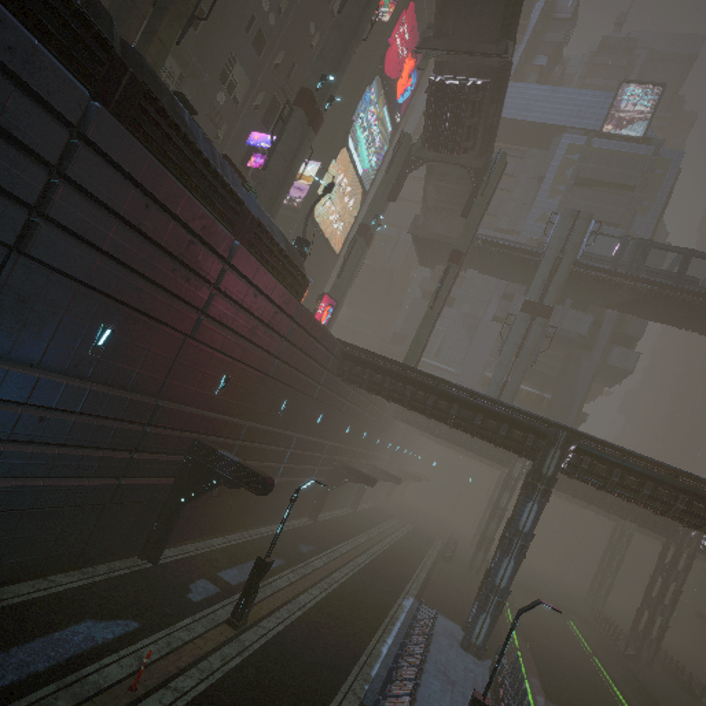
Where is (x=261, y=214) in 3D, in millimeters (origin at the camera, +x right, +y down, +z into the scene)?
(-3542, -5208, 16906)

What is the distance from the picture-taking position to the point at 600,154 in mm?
51485

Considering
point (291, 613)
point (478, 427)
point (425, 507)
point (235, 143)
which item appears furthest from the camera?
point (425, 507)

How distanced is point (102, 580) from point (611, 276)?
3890 centimetres

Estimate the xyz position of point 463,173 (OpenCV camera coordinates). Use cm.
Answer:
(852, -1392, 3621)

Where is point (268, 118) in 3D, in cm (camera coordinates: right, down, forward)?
(-551, -1484, 2871)

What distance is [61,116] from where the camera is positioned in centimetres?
876

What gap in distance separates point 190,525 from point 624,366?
46.3 m

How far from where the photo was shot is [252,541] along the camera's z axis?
22.4 m

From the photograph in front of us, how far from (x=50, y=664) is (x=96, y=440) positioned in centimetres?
547

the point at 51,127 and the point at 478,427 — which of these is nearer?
the point at 51,127

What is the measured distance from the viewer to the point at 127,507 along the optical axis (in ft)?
47.4

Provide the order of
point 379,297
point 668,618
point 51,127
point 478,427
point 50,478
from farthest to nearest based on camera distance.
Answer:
point 379,297 > point 668,618 > point 478,427 > point 50,478 > point 51,127

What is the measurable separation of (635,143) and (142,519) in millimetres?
59948

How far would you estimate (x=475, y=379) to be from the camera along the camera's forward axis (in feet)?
160

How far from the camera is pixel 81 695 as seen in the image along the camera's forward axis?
29.1 feet

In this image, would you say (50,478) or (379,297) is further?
(379,297)

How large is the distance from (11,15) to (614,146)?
2315 inches

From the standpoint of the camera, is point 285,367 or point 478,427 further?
point 478,427

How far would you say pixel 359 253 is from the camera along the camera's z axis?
34823 millimetres

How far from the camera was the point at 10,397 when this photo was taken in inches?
373

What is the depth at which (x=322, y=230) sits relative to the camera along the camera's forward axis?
131 feet

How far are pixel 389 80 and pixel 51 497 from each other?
4331 cm
